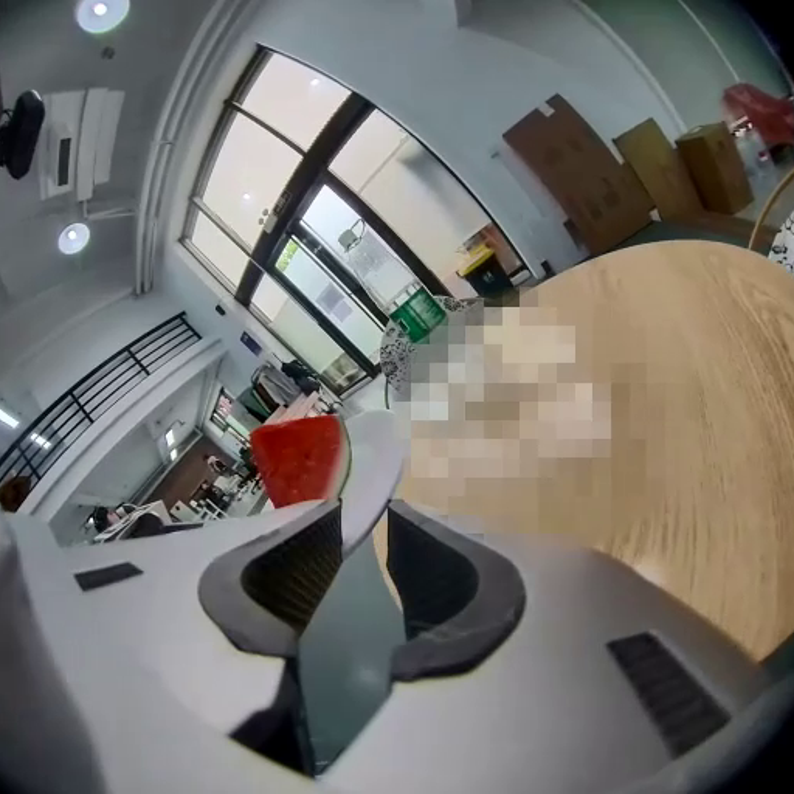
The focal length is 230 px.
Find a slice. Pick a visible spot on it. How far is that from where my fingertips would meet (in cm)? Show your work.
Where the fingertips would meet: at (349, 499), depth ≈ 10.7 cm
Slice: at (300, 456), depth ≈ 14.5 cm
Ahead = object depth - fingertip depth = 14.5 - 10.7 = 3.8 cm
Right of the fingertips ≈ -3.5 cm
Down from the fingertips ≈ -0.9 cm
Distance = sqrt(ahead^2 + right^2 + down^2) = sqrt(3.8^2 + (-3.5)^2 + (-0.9)^2) = 5.2 cm
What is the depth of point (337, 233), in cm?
253.7
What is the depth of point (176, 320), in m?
3.762
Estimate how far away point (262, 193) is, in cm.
240.1
